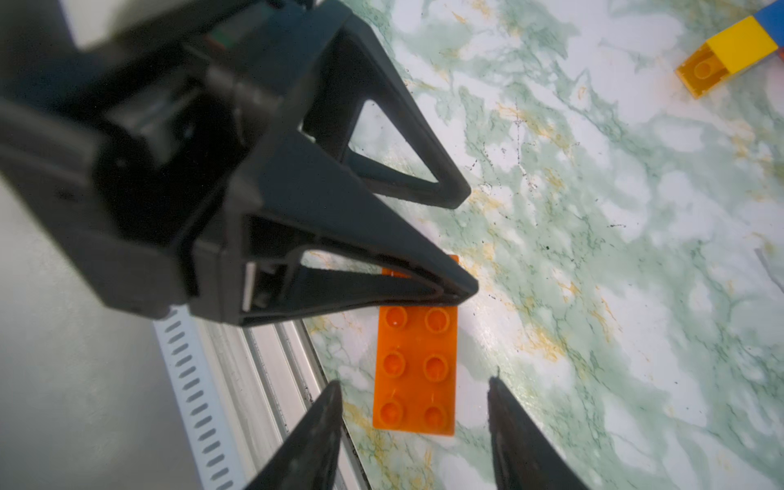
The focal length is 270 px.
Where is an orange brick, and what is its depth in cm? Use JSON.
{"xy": [417, 330], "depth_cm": 10.5}
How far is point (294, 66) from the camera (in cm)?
6.8
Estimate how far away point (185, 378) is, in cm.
25.3
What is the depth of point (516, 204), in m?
0.245
